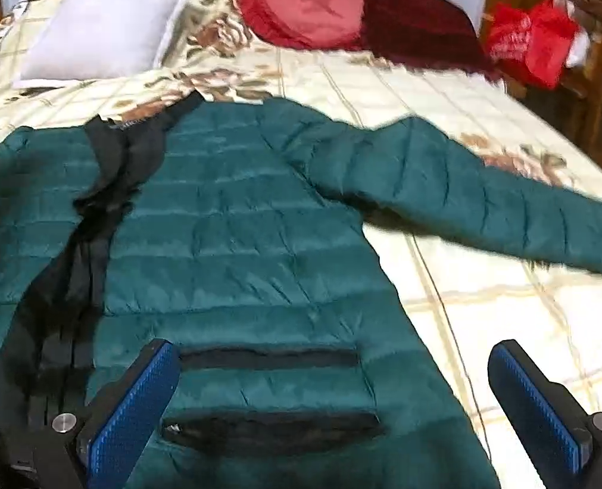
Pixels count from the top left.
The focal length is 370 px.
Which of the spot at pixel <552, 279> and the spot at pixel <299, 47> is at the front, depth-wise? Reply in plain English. Measured from the camera, the closer of the spot at pixel <552, 279> and the spot at pixel <299, 47> is the spot at pixel <552, 279>.
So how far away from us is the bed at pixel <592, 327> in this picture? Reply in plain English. From the viewpoint of this photo, the bed at pixel <592, 327> is 9.1 inches away.
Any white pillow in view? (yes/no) Yes
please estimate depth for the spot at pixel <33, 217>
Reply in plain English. The camera sees the spot at pixel <33, 217> at a depth of 11.0 inches.
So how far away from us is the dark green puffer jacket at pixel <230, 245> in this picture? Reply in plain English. From where the picture was taken, the dark green puffer jacket at pixel <230, 245> is about 10.6 inches away.
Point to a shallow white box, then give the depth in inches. This image doesn't seem to have a shallow white box in it.
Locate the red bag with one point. <533, 41>
